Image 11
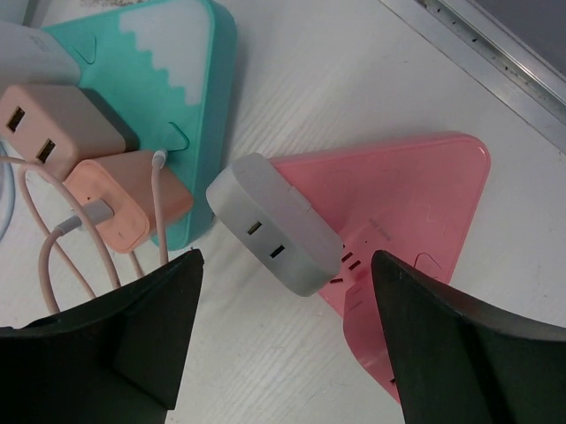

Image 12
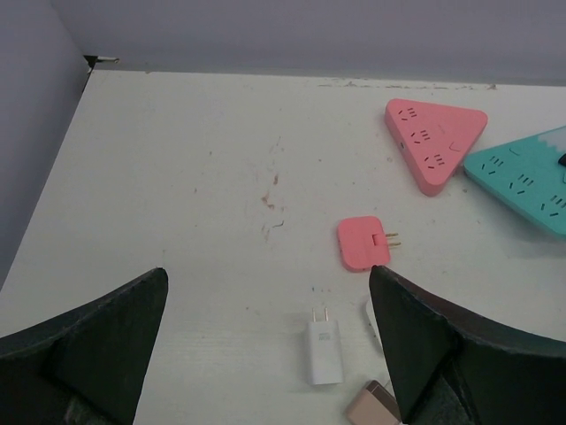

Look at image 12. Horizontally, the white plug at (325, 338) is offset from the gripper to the right.
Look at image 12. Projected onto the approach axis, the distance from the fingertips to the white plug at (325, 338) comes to 5 centimetres.
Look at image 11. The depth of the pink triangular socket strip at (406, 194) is 17 centimetres.
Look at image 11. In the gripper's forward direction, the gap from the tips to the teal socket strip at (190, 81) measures 8 centimetres.
